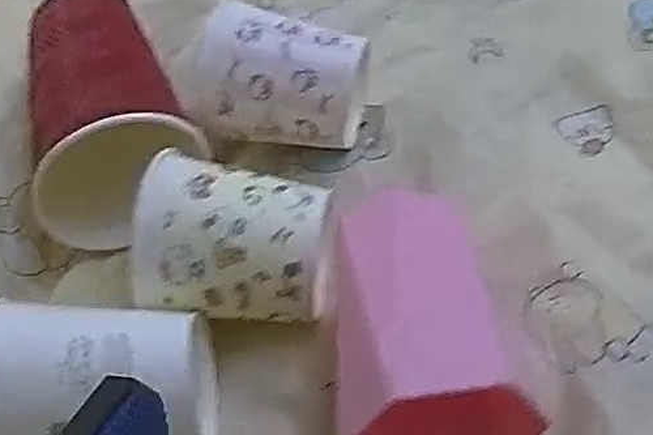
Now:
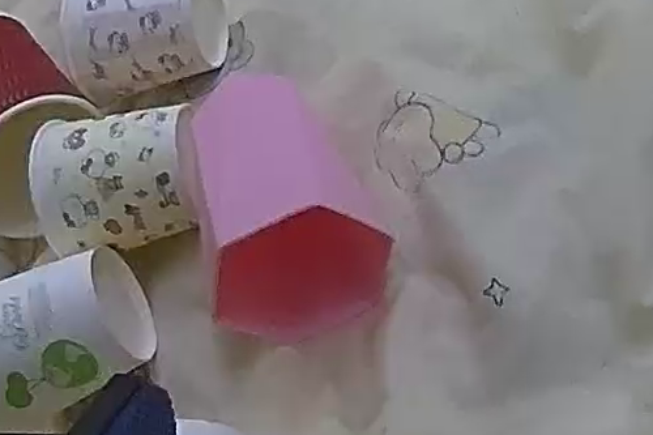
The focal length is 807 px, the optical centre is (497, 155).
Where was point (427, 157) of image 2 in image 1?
[588, 344]
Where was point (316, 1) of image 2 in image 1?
[475, 121]
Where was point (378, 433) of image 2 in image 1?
out of view
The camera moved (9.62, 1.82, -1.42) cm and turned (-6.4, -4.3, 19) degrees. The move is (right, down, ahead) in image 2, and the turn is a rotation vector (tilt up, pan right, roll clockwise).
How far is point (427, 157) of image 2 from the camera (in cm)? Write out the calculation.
Same point in image 1: (588, 344)
Lens distortion: small
Without the rotation = (588, 344) rotated by (6.4, 4.3, -19) degrees = (689, 205)
Disparity in x = 689 − 427 = 262 px
Pixels from centre = 689 − 497 = 192 px
Depth = (focal length × move right − pixels from centre × move ahead) / disparity = (807 × 9.62 − 192 × (-1.42)) / 262 = (7763.34 − (-272.64)) / 262 = 8035.98 / 262 = 30.7 cm
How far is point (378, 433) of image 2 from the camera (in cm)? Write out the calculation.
Same point in image 1: out of view, so can't triangulate
Depth by eye ≈ 25.2 cm
